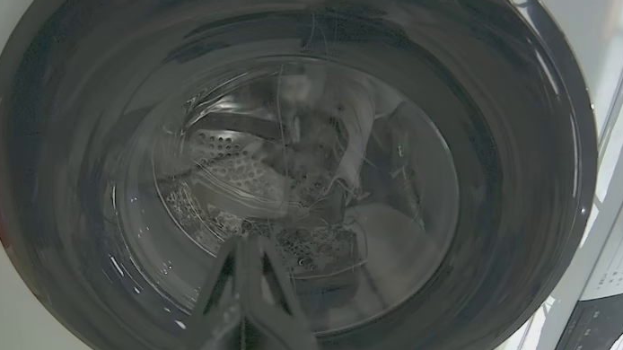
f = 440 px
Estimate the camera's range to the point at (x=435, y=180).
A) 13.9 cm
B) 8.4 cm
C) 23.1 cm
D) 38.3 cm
D
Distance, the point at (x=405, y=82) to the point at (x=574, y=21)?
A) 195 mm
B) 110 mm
B
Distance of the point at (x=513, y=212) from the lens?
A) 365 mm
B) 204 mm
A
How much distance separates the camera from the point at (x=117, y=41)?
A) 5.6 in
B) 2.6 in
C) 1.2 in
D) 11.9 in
D
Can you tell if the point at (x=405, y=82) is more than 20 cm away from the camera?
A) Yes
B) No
A
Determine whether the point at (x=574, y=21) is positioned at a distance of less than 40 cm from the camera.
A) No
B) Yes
B
